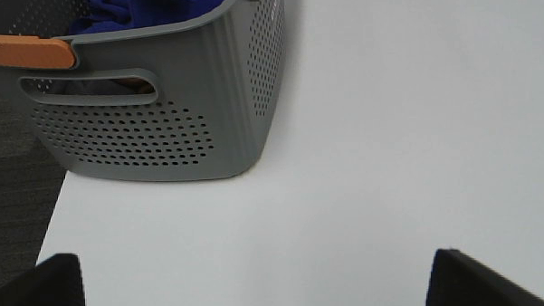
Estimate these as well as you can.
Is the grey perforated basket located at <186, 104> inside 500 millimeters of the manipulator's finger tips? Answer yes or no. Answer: Yes.
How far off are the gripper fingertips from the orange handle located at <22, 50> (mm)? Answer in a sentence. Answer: That's about 298 millimeters.
